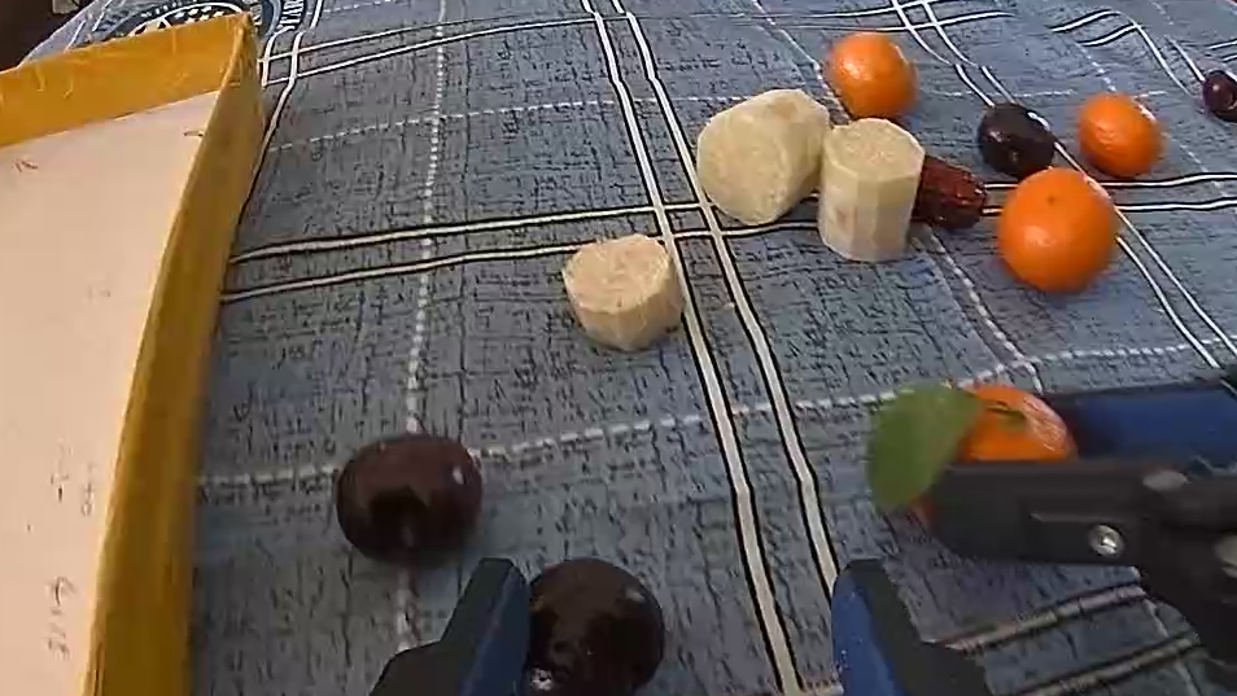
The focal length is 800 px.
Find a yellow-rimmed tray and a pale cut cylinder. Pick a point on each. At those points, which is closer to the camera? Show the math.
Yellow-rimmed tray: pixel (26, 502), depth ≈ 14.5 cm
Pale cut cylinder: pixel (869, 162), depth ≈ 21.3 cm
Compare the depths: 14.5 < 21.3
Closer to the camera: yellow-rimmed tray
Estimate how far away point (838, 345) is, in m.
0.20
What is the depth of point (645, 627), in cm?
12.8
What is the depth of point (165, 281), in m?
0.15
